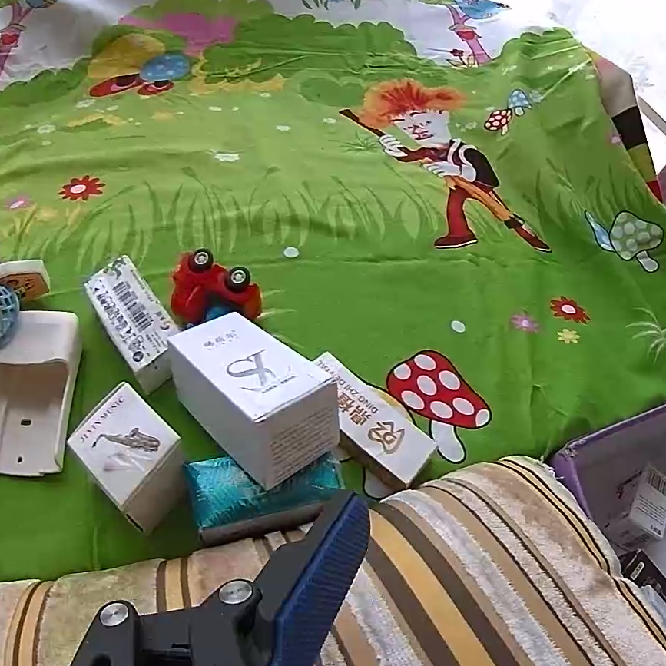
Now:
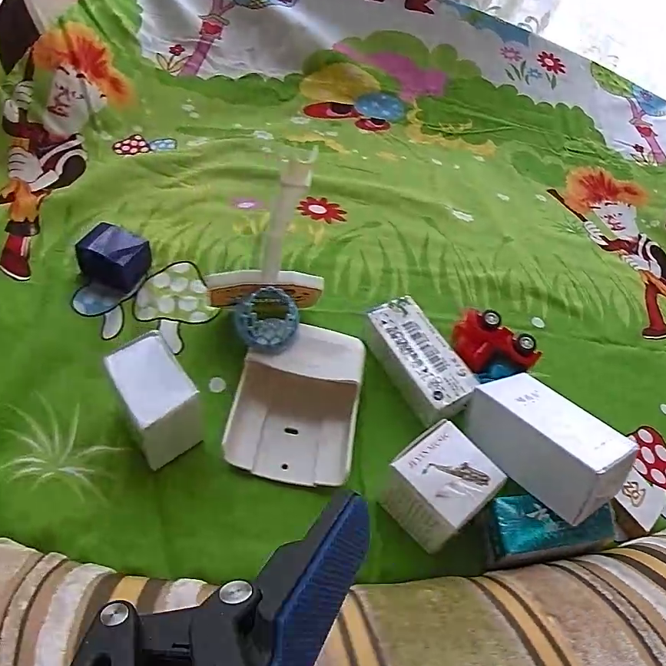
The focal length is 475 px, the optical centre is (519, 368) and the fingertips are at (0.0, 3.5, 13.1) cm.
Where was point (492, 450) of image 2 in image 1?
[193, 409]
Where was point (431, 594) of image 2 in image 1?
[109, 581]
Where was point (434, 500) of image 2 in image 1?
[101, 475]
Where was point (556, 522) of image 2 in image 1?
[255, 486]
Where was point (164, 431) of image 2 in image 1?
out of view
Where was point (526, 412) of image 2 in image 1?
[208, 357]
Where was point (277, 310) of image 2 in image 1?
out of view
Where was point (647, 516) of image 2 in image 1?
[407, 464]
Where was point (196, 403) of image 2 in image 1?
out of view
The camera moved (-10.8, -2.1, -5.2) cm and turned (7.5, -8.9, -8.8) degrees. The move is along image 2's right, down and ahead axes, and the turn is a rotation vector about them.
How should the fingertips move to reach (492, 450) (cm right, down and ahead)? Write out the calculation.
Match in image 1: (193, 409)
Lens distortion: too large to triangulate
Depth by eye: about 25.0 cm
Right of the camera = (x - centre x) * depth / focal length = (492 - 519) * 25.0 / 475 = -1.4 cm
Down from the camera = (y - centre y) * depth / focal length = (450 - 368) * 25.0 / 475 = 4.3 cm
Offset = (right, down, depth) - fingertips = (-1.4, 4.3, 25.0) - (0.0, 3.5, 13.1) = (-1.4, 0.8, 11.9) cm
Between the fingers? no
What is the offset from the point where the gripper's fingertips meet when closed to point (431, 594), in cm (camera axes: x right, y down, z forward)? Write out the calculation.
Match in image 1: (109, 581)
Lens distortion: too large to triangulate
Depth by eye: about 17.7 cm
Right of the camera: about -3.6 cm
Down from the camera: about 9.3 cm
Offset = (right, down, depth) - fingertips = (-3.6, 9.3, 17.7) - (0.0, 3.5, 13.1) = (-3.6, 5.8, 4.6) cm
Between the fingers? no
